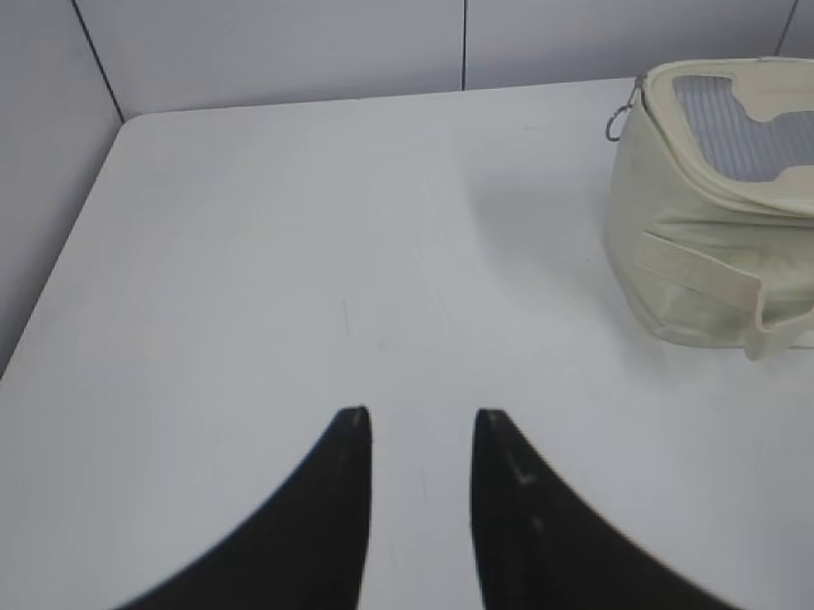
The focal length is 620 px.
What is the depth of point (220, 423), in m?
0.42
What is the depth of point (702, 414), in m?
0.41
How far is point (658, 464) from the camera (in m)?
0.39
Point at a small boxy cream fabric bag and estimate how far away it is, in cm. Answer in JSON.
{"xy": [712, 216], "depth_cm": 36.5}
